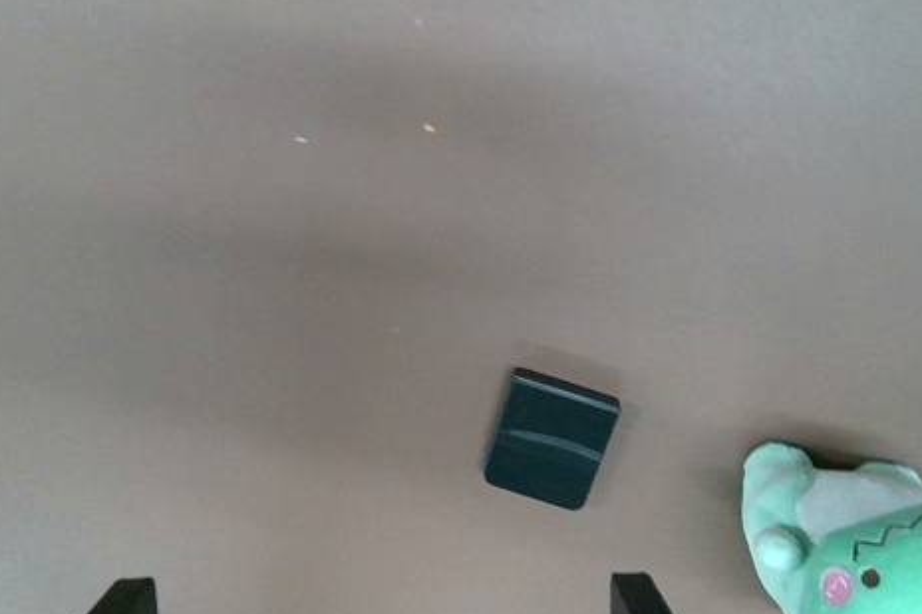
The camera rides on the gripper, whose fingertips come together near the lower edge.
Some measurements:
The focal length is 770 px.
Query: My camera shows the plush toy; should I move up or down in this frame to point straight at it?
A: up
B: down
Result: B
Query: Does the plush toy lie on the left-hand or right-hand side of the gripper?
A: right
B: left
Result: A
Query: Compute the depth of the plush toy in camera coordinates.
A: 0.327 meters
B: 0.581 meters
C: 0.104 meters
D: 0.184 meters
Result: A
